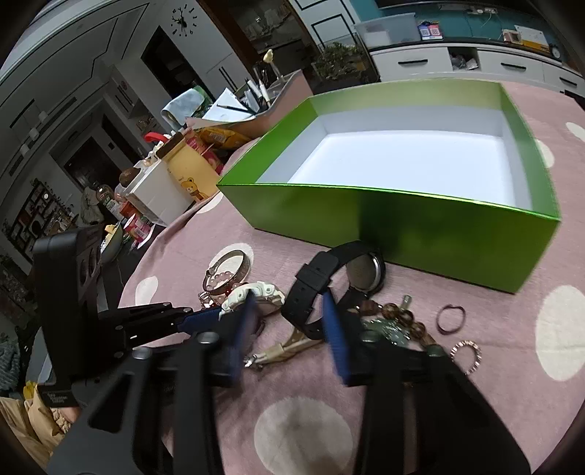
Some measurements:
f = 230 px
less depth (pixel (141, 75) vs the black watch near (318, 281)): black watch near (318, 281)
pixel (368, 99) distance from lens (cm): 24
pixel (313, 293) depth (from camera) (cm): 12
pixel (317, 67) depth from viewpoint (cm): 151
shallower of pixel (197, 66) and pixel (187, 182): pixel (187, 182)
depth at pixel (399, 360) (cm): 6
